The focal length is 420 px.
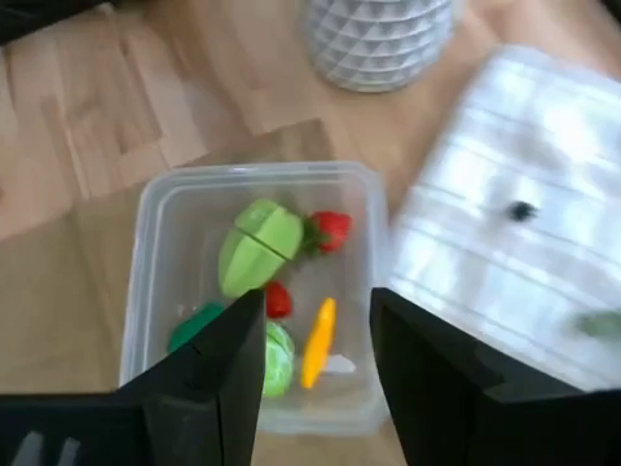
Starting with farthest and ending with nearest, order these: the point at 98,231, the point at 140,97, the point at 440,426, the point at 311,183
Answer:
the point at 140,97 → the point at 98,231 → the point at 311,183 → the point at 440,426

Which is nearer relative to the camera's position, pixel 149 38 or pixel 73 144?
pixel 73 144

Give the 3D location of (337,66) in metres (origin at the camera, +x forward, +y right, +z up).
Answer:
(0.354, 0.022, 0.140)

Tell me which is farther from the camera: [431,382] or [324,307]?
[324,307]

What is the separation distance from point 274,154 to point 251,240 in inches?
4.12

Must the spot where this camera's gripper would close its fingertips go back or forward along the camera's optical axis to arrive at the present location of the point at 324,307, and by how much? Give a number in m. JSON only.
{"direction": "forward", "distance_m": 0.205}

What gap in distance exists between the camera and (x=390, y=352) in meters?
0.091

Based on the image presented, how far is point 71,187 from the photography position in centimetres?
36.8

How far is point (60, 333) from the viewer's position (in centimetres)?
33.0

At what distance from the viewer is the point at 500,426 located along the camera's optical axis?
55 mm

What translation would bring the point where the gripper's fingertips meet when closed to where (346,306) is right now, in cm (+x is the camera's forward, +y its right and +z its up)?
(21.4, 2.3, -3.7)

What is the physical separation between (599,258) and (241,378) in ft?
1.063

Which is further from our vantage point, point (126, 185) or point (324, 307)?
point (126, 185)

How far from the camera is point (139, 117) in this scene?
0.386 meters

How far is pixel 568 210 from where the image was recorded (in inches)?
12.68

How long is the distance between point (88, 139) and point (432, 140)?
1.032ft

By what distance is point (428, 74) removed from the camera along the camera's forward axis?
1.259 feet

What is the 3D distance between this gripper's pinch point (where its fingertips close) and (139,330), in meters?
0.201

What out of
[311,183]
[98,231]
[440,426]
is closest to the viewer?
[440,426]

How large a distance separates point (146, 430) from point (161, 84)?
41.5cm

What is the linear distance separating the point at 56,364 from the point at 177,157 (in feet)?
0.658

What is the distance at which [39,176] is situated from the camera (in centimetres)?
37.3

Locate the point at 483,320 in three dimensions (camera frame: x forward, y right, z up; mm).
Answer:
(303, 121, -62)

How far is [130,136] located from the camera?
380 mm

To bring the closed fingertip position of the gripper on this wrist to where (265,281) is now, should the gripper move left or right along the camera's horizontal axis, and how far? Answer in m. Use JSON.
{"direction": "left", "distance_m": 0.037}

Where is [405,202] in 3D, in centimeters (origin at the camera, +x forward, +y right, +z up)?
(33.8, 7.5, 2.4)

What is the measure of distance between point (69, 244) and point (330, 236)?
0.753 feet
